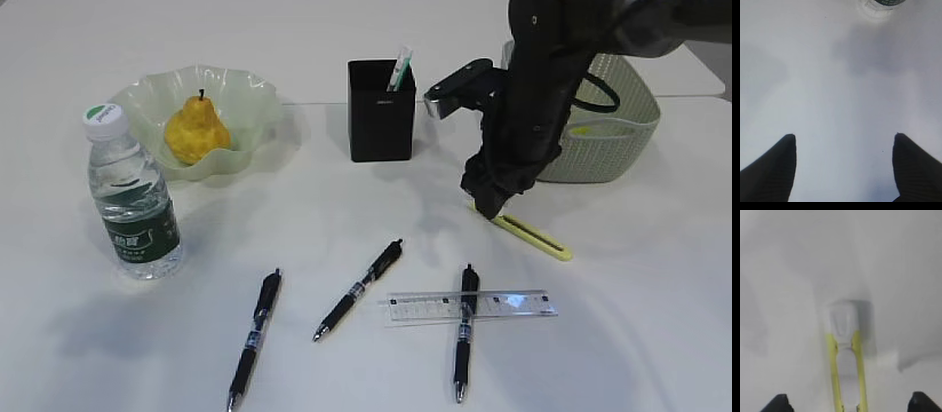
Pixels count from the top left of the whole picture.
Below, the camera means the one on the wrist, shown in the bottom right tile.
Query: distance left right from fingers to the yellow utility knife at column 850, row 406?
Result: 0.1 cm right
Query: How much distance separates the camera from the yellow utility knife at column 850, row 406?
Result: 14.0 cm
